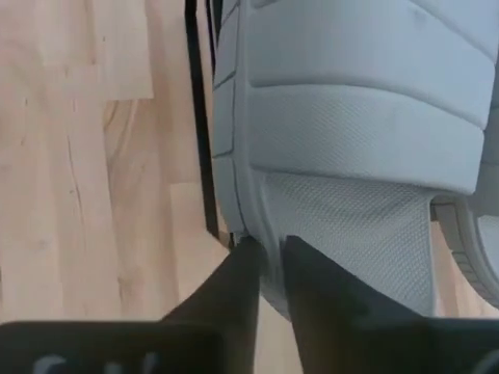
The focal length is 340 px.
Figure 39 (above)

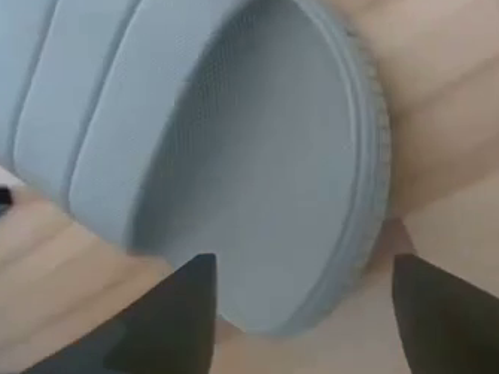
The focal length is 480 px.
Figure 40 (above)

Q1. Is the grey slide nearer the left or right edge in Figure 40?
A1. Left

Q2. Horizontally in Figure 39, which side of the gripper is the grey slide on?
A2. Right

